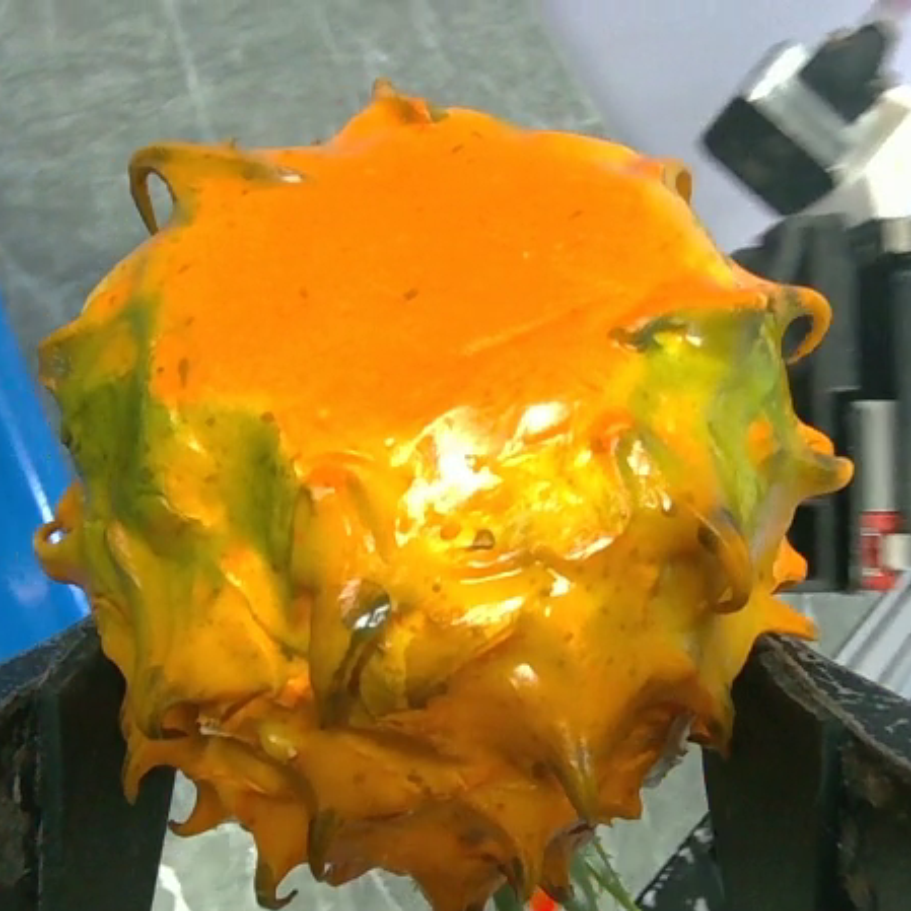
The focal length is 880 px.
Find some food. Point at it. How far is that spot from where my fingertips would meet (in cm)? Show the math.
Where the fingertips would meet: pixel (450, 595), depth ≈ 14.9 cm
Food: pixel (449, 457), depth ≈ 7.4 cm
Forward = object depth − fingertip depth = 7.4 − 14.9 = -7.5 cm
Right of the fingertips ≈ 0.3 cm
Down from the fingertips ≈ -2.0 cm
Distance = √(forward² + right² + down²) = √((-7.5)² + 0.3² + (-2.0)²) = 7.8 cm
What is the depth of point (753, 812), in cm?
11.5
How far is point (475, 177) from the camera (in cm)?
9.1
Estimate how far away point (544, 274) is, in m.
0.08
